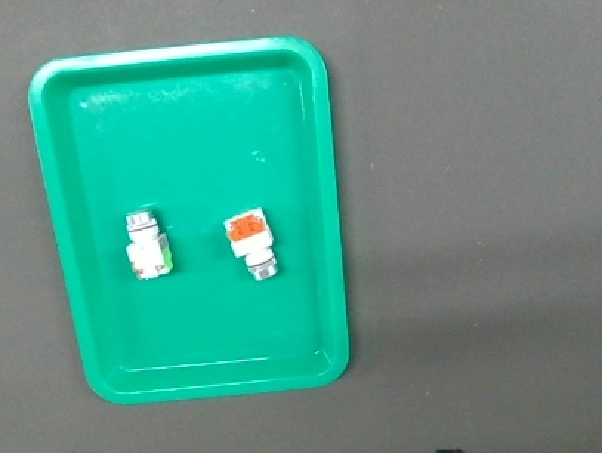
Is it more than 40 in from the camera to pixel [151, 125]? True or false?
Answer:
False
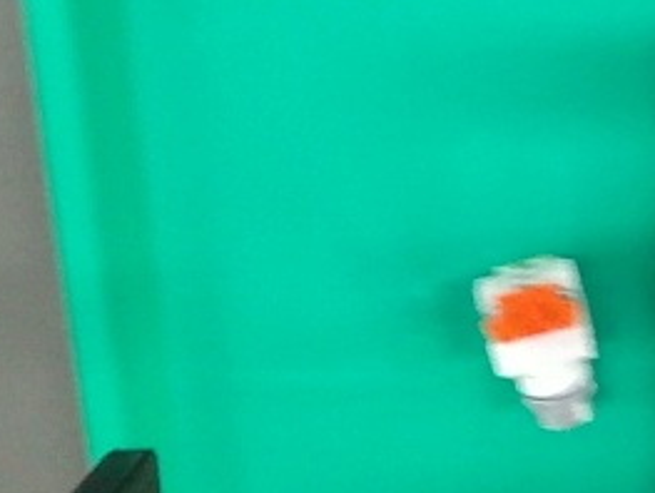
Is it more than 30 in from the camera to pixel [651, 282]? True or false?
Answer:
False
